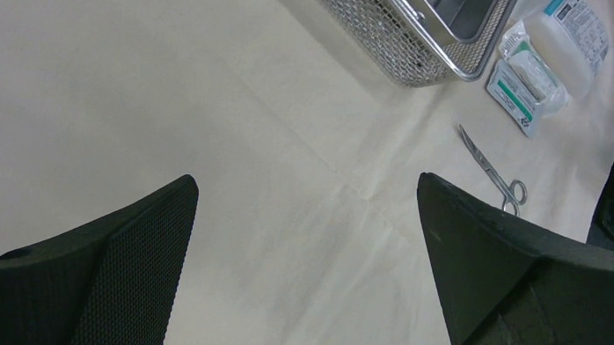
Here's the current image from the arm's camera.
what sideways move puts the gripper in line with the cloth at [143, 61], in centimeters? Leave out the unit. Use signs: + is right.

-10.9

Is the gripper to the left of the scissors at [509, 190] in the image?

Yes

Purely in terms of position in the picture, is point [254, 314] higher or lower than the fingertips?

Lower

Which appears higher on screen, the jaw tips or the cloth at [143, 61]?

The cloth at [143, 61]

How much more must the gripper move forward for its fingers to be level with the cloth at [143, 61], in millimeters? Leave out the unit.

118

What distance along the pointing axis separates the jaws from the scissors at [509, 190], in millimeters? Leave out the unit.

142

